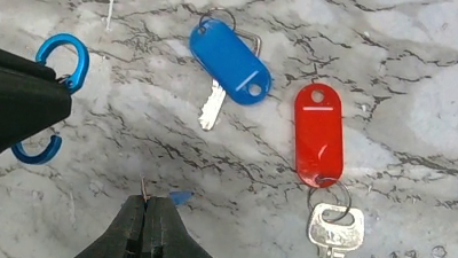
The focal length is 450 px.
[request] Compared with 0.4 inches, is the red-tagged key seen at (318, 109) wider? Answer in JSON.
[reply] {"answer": true}
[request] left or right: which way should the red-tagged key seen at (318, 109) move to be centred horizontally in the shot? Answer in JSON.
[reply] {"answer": "left"}
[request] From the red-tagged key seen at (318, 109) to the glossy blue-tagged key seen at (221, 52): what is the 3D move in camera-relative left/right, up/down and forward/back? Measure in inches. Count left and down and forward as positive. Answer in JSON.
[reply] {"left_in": 1.7, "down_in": -1.1, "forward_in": 0.4}
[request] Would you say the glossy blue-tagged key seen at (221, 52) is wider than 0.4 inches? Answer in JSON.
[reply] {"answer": true}
